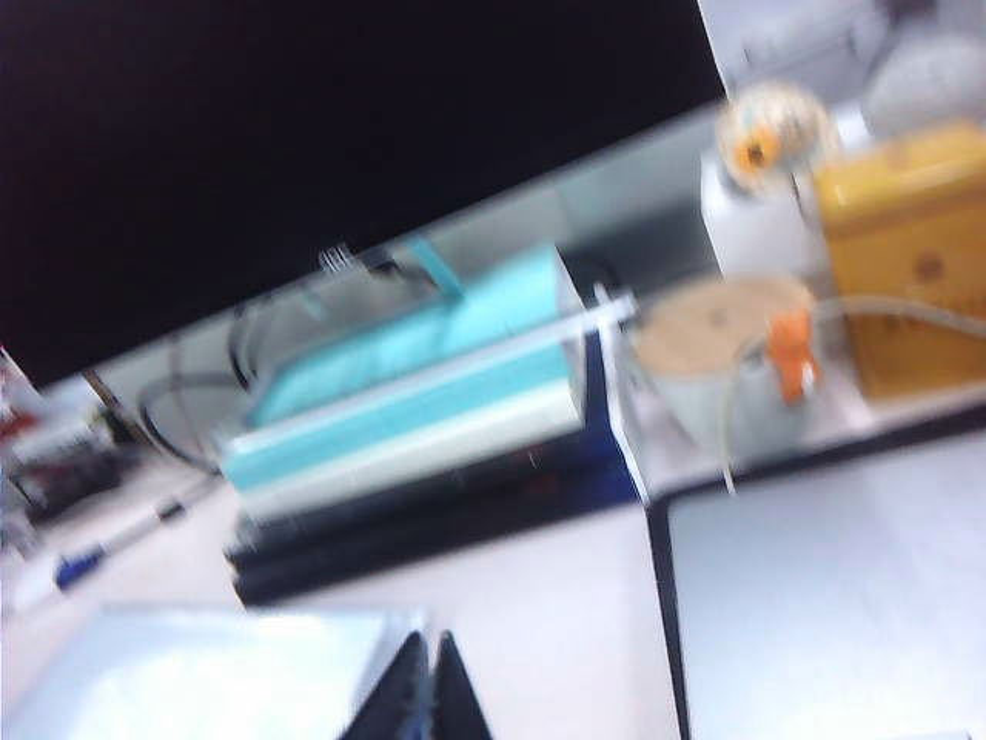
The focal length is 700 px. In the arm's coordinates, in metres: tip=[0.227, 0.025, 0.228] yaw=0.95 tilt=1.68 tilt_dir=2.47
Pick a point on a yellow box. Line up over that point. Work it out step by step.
Yellow box: at (902, 208)
Where the gripper would land: below the picture
Gap right in the picture ≈ 0.185 m
Gap up in the picture ≈ 0.286 m
Picture right, in the arm's axes = (cos(yaw), sin(yaw)) = (cos(0.95), sin(0.95)) = (0.582, 0.813)
Picture up, in the arm's axes = (-sin(yaw), cos(yaw)) = (-0.813, 0.582)
Move = gap right × picture right + gap up × picture up = 0.185 × (0.582, 0.813) + 0.286 × (-0.813, 0.582) = (-0.125, 0.317) m
Target = tip + move = (0.227, 0.025) + (-0.125, 0.317) = (0.102, 0.342) m
Distance to move = √((-0.125)² + 0.317²) = 0.341 m
Lined up already (within 0.02 m)? 0.341 ≥ 0.02, so no
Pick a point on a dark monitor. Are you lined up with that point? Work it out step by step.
Dark monitor: at (193, 145)
Where the gripper would land: below the picture
Gap right in the picture ≈ -0.168 m
Gap up in the picture ≈ 0.384 m
Picture right, in the arm's axes = (cos(yaw), sin(yaw)) = (cos(0.95), sin(0.95)) = (0.582, 0.813)
Picture up, in the arm's axes = (-sin(yaw), cos(yaw)) = (-0.813, 0.582)
Move = gap right × picture right + gap up × picture up = -0.168 × (0.582, 0.813) + 0.384 × (-0.813, 0.582) = (-0.410, 0.087) m
Target = tip + move = (0.227, 0.025) + (-0.410, 0.087) = (-0.183, 0.112) m
Distance to move = √((-0.410)² + 0.087²) = 0.419 m
Lined up (within 0.02 m)? 0.419 ≥ 0.02, so no
